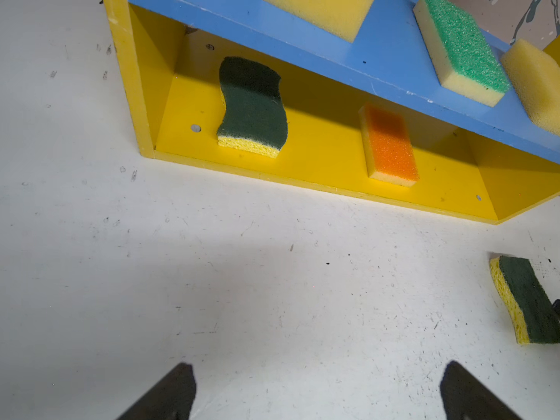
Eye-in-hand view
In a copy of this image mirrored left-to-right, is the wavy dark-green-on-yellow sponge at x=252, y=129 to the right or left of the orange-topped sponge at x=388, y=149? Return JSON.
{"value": "right"}
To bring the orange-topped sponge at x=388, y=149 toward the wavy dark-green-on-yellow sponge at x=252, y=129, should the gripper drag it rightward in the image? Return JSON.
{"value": "no"}
